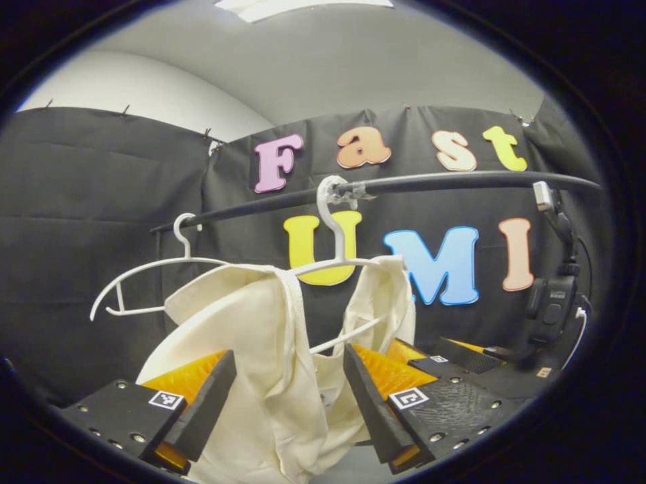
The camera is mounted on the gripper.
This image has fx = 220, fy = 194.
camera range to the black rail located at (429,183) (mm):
193
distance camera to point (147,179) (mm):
828
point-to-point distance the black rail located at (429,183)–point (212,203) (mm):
1188
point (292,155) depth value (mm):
1025
